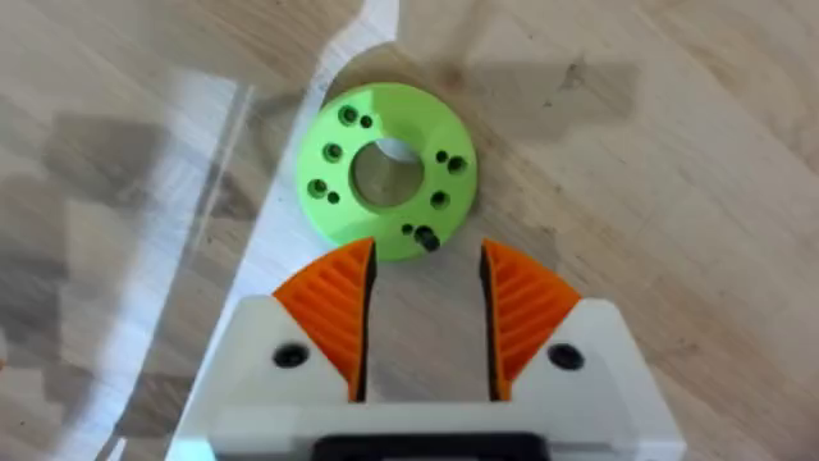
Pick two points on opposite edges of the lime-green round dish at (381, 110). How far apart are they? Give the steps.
Actual size ≈ 8.6 cm
Edge pixels: (305, 139), (472, 200)
Size in pixels = √((472 − 305)² + (200 − 139)²) = 178 px
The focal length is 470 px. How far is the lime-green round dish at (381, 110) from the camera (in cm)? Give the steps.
Distance = focal length × actual size / size in pixels = 470 × 8.6 / 178 = 22.7 cm
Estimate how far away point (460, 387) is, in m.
0.28
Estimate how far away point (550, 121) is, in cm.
24.6
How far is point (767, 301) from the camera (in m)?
0.28
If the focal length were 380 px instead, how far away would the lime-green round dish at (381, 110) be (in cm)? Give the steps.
Distance = focal length × actual size / size in pixels = 380 × 8.6 / 178 = 18.4 cm
